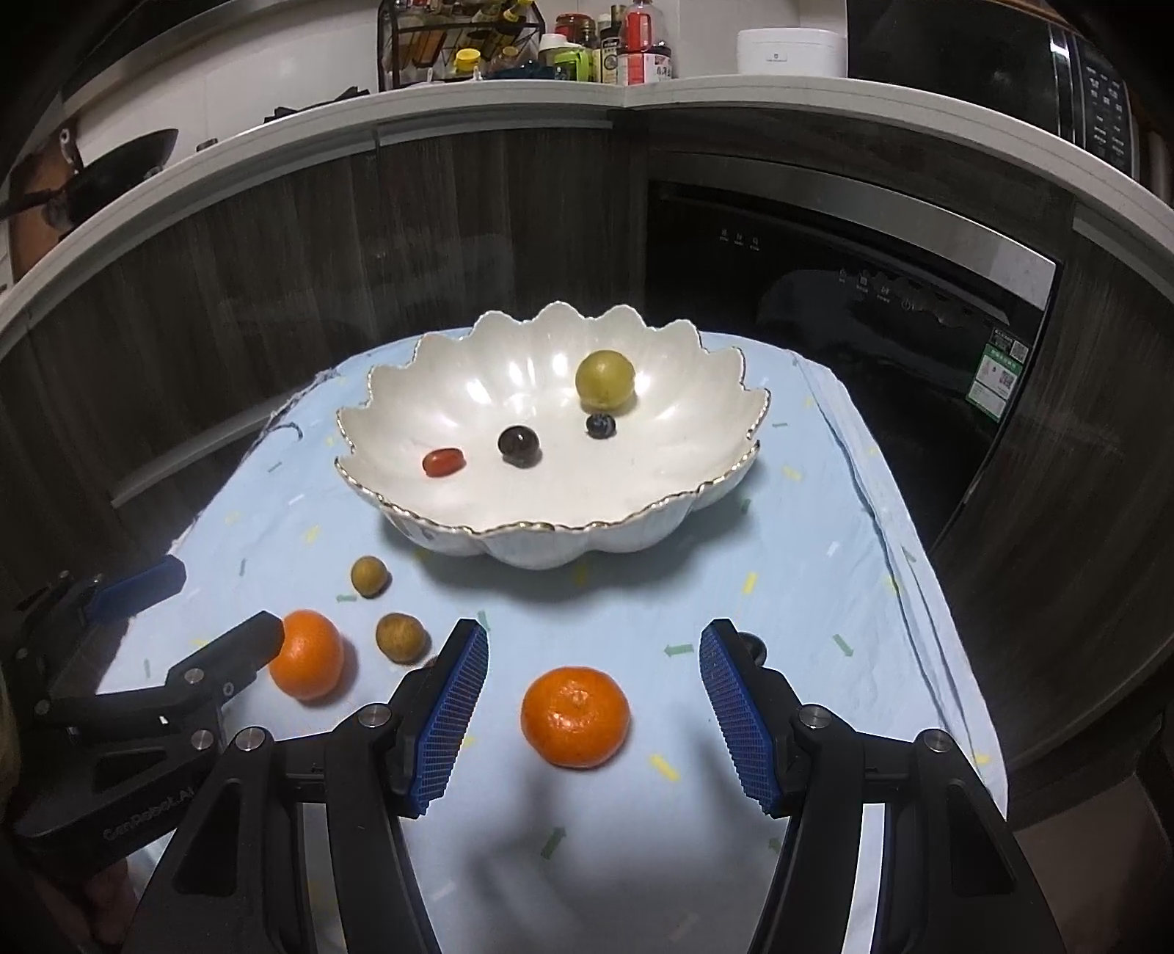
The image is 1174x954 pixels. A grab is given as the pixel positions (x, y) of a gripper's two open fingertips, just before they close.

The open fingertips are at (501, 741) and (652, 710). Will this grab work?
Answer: Yes

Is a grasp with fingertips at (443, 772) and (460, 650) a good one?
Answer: No

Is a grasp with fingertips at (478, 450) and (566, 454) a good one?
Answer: Yes

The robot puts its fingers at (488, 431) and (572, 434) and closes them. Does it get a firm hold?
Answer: No

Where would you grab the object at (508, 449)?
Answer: [[494, 437], [550, 472]]

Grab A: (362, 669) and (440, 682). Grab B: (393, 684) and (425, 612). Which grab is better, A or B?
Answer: B

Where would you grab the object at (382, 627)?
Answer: [[371, 671], [442, 620]]

